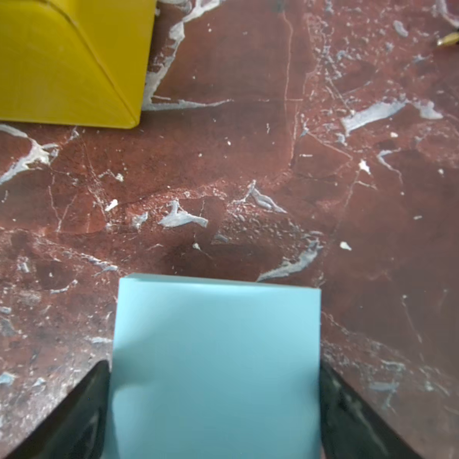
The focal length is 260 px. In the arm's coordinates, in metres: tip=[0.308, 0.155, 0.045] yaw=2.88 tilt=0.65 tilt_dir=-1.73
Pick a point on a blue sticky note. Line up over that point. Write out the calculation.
Blue sticky note: pixel (217, 356)
Going straight down, the gripper lands at: (211, 373)
Gap right in the image ≈ 0.003 m
Gap up in the image ≈ 0.007 m
Image right, in the arm's axes = (cos(yaw), sin(yaw)) = (cos(2.88), sin(2.88)) = (-0.966, 0.259)
Image up, in the arm's axes = (-sin(yaw), cos(yaw)) = (-0.259, -0.966)
Move = gap right * image right + gap up * image up = 0.003 * (-0.966, 0.259) + 0.007 * (-0.259, -0.966) = (-0.005, -0.006) m
Goal = tip + move = (0.308, 0.155) + (-0.005, -0.006) = (0.303, 0.149) m
Distance to move = sqrt((-0.005)^2 + (-0.006)^2) = 0.008 m
Lined up to begin with (within 0.02 m)? 0.008 < 0.02, so yes
